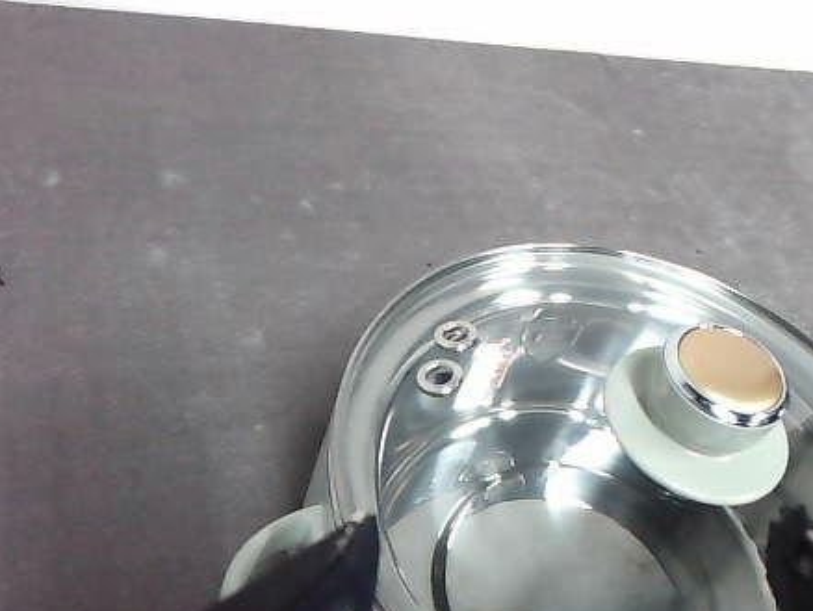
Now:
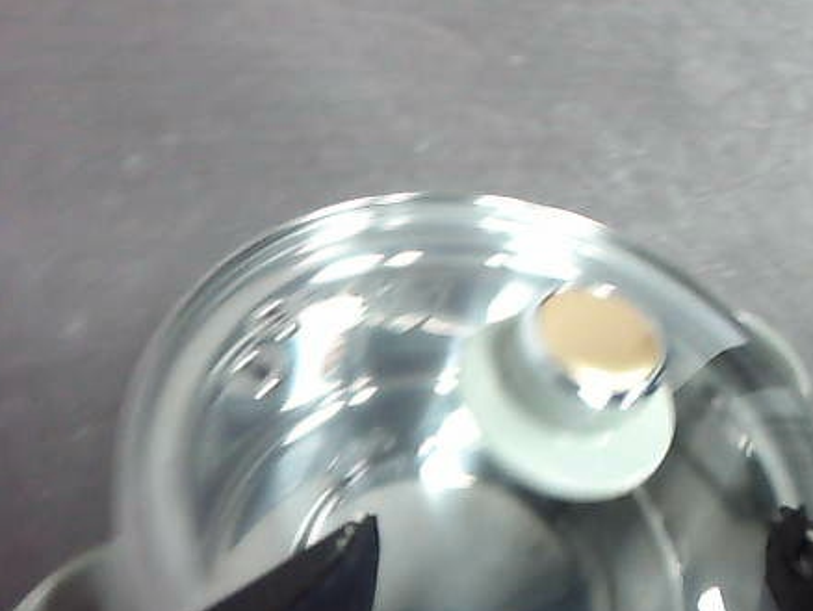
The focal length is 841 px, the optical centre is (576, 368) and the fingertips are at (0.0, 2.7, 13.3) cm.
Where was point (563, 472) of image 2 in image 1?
[689, 484]
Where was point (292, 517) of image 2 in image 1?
[439, 511]
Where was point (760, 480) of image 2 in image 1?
out of view
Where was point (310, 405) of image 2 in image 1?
[467, 418]
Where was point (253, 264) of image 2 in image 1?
[436, 290]
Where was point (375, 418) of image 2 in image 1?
[514, 436]
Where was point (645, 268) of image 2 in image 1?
[764, 322]
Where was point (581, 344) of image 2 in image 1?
[713, 375]
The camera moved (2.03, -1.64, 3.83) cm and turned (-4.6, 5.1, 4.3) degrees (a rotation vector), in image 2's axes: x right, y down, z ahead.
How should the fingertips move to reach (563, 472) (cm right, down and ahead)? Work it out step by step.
Match in image 1: (689, 484)
Lens distortion: small
Without the rotation = (689, 484) rotated by (4.6, -5.1, -4.3) degrees = (619, 409)
Disparity in y = 409 - 472 = -63 px
Pixels from centre = 409 - 368 = 41 px
Depth = (focal length · move down - pixels from centre · move ahead) / disparity = (841 · (-1.64) - 41 · 3.83) / (-63) = (-1379.24 - 157.03) / (-63) = -1536.27 / (-63) = 24.4 cm
Right of the camera = (x - centre x) · depth / focal length = (563 - 576) · 24.4 / 841 = -0.4 cm
Down from the camera = (y - centre y) · depth / focal length = (472 - 368) · 24.4 / 841 = 3.0 cm
Offset = (right, down, depth) - fingertips = (-0.4, 3.0, 24.4) - (0.0, 2.7, 13.3) = (-0.4, 0.3, 11.1) cm
Between the fingers? no
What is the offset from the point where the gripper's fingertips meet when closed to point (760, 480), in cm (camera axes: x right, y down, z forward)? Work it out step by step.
Match in image 1: out of view, so can't triangulate
Depth ≈ 33.2 cm
Right of the camera = (x - centre x) · depth / focal length = (760 - 576) · 33.2 / 841 = 7.3 cm
Down from the camera = (y - centre y) · depth / focal length = (480 - 368) · 33.2 / 841 = 4.4 cm
Offset = (right, down, depth) - fingertips = (7.3, 4.4, 33.2) - (0.0, 2.7, 13.3) = (7.3, 1.7, 19.9) cm
Between the fingers? no
